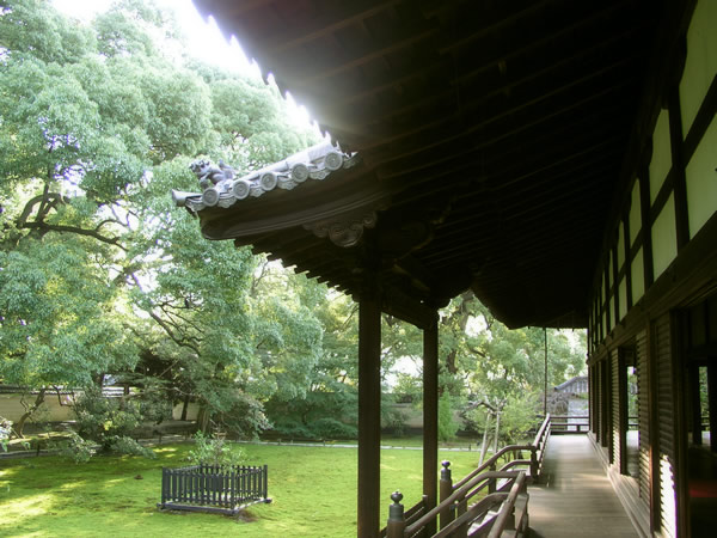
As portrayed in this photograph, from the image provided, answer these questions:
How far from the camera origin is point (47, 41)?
13805mm

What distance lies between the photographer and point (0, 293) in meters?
11.2

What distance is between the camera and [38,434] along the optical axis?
20.1 meters

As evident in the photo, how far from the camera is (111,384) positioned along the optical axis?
907 inches

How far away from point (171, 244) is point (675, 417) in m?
11.6

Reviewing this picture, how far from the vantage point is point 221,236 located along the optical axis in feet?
12.4

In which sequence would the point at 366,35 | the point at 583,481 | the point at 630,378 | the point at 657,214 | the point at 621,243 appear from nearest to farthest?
the point at 366,35 < the point at 657,214 < the point at 621,243 < the point at 583,481 < the point at 630,378

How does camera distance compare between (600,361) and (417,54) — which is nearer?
(417,54)

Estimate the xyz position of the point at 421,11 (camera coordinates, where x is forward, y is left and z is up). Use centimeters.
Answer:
(219, -22, 91)

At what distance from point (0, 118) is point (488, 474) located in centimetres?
1151

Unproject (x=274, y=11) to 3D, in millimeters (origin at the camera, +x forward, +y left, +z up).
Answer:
(2152, 292, 893)

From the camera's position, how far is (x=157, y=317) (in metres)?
17.6

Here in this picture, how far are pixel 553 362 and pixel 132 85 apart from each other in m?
21.0

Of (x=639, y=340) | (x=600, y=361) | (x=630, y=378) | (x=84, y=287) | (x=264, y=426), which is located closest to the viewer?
(x=639, y=340)

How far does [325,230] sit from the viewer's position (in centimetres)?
354

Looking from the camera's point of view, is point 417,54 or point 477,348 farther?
point 477,348

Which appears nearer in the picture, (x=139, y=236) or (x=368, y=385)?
(x=368, y=385)

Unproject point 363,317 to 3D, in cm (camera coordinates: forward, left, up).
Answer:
(433, -4, -34)

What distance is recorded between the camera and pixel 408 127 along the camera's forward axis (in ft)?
9.32

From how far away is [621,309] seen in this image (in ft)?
20.8

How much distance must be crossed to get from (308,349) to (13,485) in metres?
8.43

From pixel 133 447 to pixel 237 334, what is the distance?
17.5 feet

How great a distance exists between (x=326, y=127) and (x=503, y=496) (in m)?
3.13
